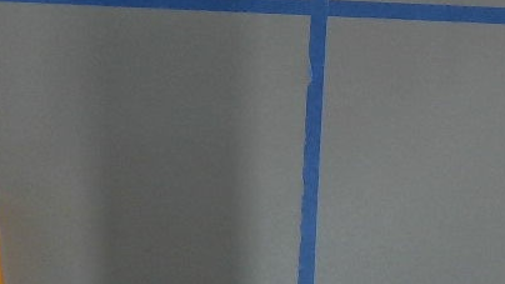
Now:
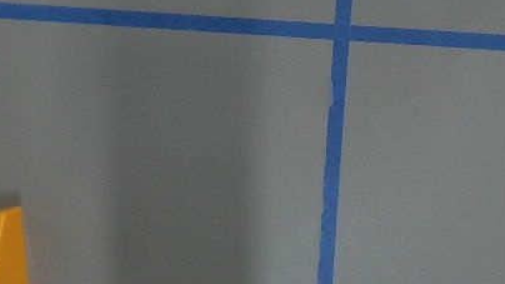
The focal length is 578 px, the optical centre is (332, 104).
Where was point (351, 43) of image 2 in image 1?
[330, 18]
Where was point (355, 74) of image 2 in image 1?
[334, 51]
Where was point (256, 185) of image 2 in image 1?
[234, 168]
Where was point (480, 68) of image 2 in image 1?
[463, 42]
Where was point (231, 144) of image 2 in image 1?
[207, 125]
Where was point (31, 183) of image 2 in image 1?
[1, 169]
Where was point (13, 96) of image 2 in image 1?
out of view
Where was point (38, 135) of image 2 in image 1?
[6, 120]
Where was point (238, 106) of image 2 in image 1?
[213, 87]
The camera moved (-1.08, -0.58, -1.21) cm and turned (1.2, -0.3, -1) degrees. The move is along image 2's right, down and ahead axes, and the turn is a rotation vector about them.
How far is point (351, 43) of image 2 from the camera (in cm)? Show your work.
Match in image 1: (330, 18)
Lens distortion: small
Corrected for the turn = (330, 18) rotated by (-1.2, 0.3, 1) degrees = (334, 30)
Parallax in x = 334 - 351 = -17 px
Pixels from centre = 334 - 332 = 2 px
Depth = (focal length × move right - pixels from centre × move ahead) / parallax = (578 × (-1.08) - 2 × (-1.21)) / (-17) = (-624.24 - (-2.42)) / (-17) = -621.82 / (-17) = 36.6 cm
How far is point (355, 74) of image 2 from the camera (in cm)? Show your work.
Match in image 1: (334, 51)
Lens distortion: small
Corrected for the turn = (334, 51) rotated by (-1.2, 0.3, 1) degrees = (338, 63)
Parallax in x = 338 - 355 = -17 px
Pixels from centre = 338 - 332 = 6 px
Depth = (focal length × move right - pixels from centre × move ahead) / parallax = (578 × (-1.08) - 6 × (-1.21)) / (-17) = (-624.24 - (-7.26)) / (-17) = -616.98 / (-17) = 36.3 cm
